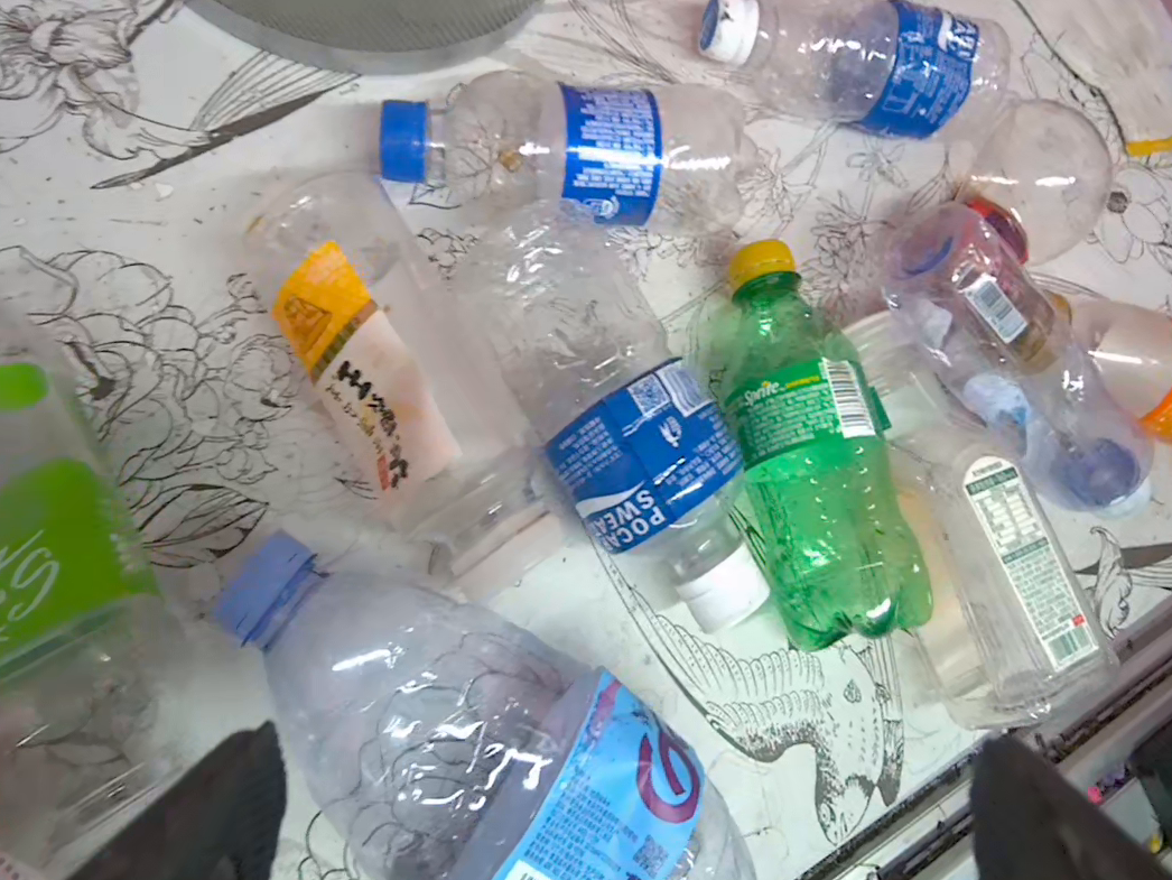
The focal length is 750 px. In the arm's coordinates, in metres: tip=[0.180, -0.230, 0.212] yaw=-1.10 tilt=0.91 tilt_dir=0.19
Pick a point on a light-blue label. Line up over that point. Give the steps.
Light-blue label: pixel (592, 851)
Going straight down, the gripper lands at: (444, 722)
Gap right in the image ≈ 0.043 m
Gap up in the image ≈ -0.034 m
Image right, in the arm's axes = (cos(yaw), sin(yaw)) = (cos(-1.10), sin(-1.10)) = (0.454, -0.891)
Image up, in the arm's axes = (-sin(yaw), cos(yaw)) = (0.891, 0.454)
Move = gap right * image right + gap up * image up = 0.043 * (0.454, -0.891) + (-0.034) * (0.891, 0.454) = (-0.011, -0.054) m
Goal = tip + move = (0.180, -0.230) + (-0.011, -0.054) = (0.169, -0.284) m
Distance to move = sqrt((-0.011)^2 + (-0.054)^2) = 0.055 m
Lined up before moving (within 0.02 m)? 0.055 >= 0.02, so no
